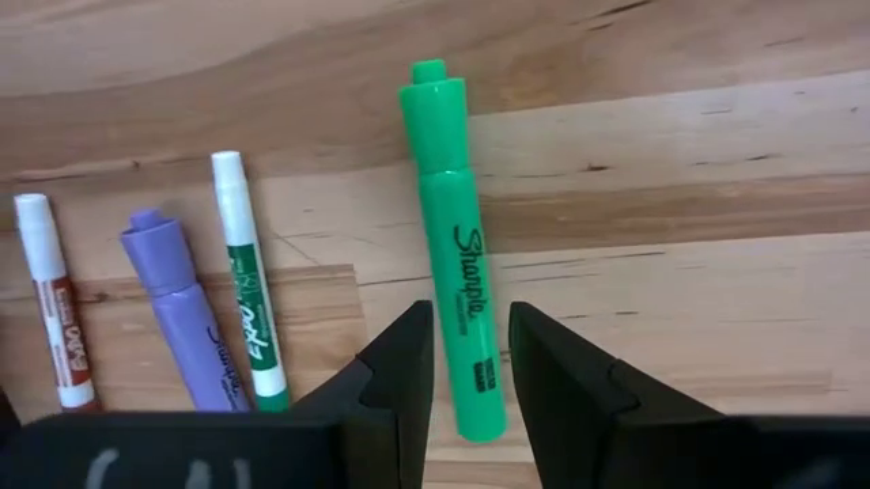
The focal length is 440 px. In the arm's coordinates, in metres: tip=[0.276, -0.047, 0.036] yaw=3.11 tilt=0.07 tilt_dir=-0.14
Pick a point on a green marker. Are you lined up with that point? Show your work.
Green marker: at (456, 258)
Spot straight below the gripper: (478, 290)
Error right in the image ≈ -0.006 m
Error up in the image ≈ 0.010 m
Image right, in the arm's axes = (cos(yaw), sin(yaw)) = (cos(3.11), sin(3.11)) = (-1.000, 0.032)
Image up, in the arm's axes = (-sin(yaw), cos(yaw)) = (-0.032, -1.000)
Move = error right · image right + error up · image up = -0.006 · (-1.000, 0.032) + 0.010 · (-0.032, -1.000) = (0.006, -0.010) m
New position = tip + move = (0.276, -0.047) + (0.006, -0.010) = (0.282, -0.057) m
Length of the move = √(0.006² + (-0.010)²) = 0.012 m
Lined up (within 0.02 m)? 0.012 < 0.02, so yes
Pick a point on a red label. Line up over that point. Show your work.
Red label: at (55, 319)
Spot straight below the gripper: (478, 290)
Error right in the image ≈ -0.164 m
Error up in the image ≈ -0.028 m
Image right, in the arm's axes = (cos(yaw), sin(yaw)) = (cos(3.11), sin(3.11)) = (-1.000, 0.032)
Image up, in the arm's axes = (-sin(yaw), cos(yaw)) = (-0.032, -1.000)
Move = error right · image right + error up · image up = -0.164 · (-1.000, 0.032) + (-0.028) · (-0.032, -1.000) = (0.165, 0.023) m
New position = tip + move = (0.276, -0.047) + (0.165, 0.023) = (0.441, -0.024) m
Length of the move = √(0.165² + 0.023²) = 0.167 m
Lined up before moving (within 0.02 m)? 0.167 ≥ 0.02, so no
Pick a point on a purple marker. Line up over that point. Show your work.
Purple marker: at (184, 313)
Spot straight below the gripper: (478, 290)
Error right in the image ≈ -0.101 m
Error up in the image ≈ -0.017 m
Image right, in the arm's axes = (cos(yaw), sin(yaw)) = (cos(3.11), sin(3.11)) = (-1.000, 0.032)
Image up, in the arm's axes = (-sin(yaw), cos(yaw)) = (-0.032, -1.000)
Move = error right · image right + error up · image up = -0.101 · (-1.000, 0.032) + (-0.017) · (-0.032, -1.000) = (0.102, 0.014) m
New position = tip + move = (0.276, -0.047) + (0.102, 0.014) = (0.378, -0.033) m
Length of the move = √(0.102² + 0.014²) = 0.103 m
Lined up before moving (within 0.02 m)? 0.103 ≥ 0.02, so no
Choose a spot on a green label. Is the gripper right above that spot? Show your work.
Green label: at (246, 291)
Spot straight below the gripper: (478, 290)
Error right in the image ≈ -0.079 m
Error up in the image ≈ -0.009 m
Image right, in the arm's axes = (cos(yaw), sin(yaw)) = (cos(3.11), sin(3.11)) = (-1.000, 0.032)
Image up, in the arm's axes = (-sin(yaw), cos(yaw)) = (-0.032, -1.000)
Move = error right · image right + error up · image up = -0.079 · (-1.000, 0.032) + (-0.009) · (-0.032, -1.000) = (0.079, 0.006) m
New position = tip + move = (0.276, -0.047) + (0.079, 0.006) = (0.355, -0.041) m
Length of the move = √(0.079² + 0.006²) = 0.079 m
Lined up (within 0.02 m)? 0.079 ≥ 0.02, so no
